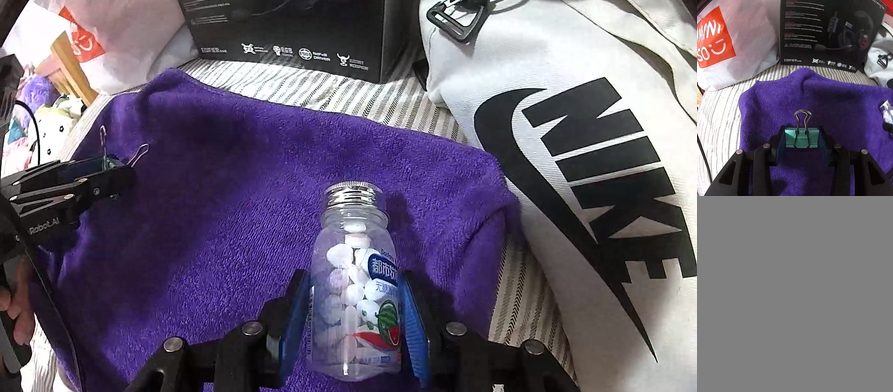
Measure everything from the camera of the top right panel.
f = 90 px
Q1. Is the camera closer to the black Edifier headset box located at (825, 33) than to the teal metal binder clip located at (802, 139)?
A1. No

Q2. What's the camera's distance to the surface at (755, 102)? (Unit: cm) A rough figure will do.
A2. 12

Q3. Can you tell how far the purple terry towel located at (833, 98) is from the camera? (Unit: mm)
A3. 141

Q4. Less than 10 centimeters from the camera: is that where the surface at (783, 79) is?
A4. No

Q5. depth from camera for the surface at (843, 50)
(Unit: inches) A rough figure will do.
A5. 6

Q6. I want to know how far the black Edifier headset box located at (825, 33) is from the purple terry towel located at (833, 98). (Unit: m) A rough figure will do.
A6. 0.13

